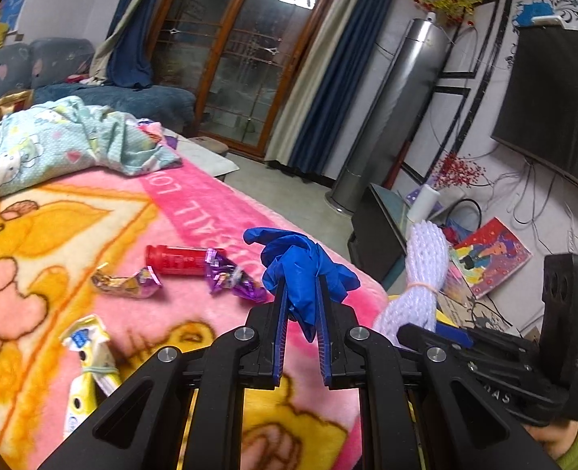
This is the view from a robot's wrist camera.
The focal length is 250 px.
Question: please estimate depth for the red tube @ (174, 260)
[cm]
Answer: I'd say 24.8 centimetres.

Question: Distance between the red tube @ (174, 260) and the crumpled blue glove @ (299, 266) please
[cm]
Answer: Straight line: 18.1 centimetres.

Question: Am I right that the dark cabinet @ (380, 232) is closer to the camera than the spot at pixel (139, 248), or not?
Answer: nope

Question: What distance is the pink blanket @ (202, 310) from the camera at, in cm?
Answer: Approximately 23.9 centimetres.

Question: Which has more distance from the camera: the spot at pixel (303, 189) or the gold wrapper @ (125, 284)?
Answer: The spot at pixel (303, 189), by depth.

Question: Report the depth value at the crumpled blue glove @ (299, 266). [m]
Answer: I'd estimate 0.121 metres.

